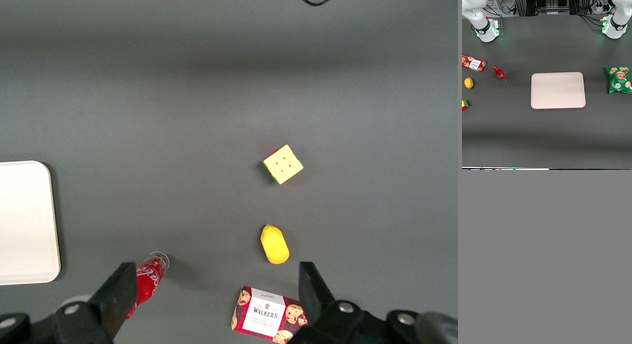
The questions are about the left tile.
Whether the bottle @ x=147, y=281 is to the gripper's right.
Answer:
No
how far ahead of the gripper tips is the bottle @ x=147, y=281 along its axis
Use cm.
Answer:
In the gripper's forward direction, the gap from the tips to the bottle @ x=147, y=281 measures 31.8 cm.
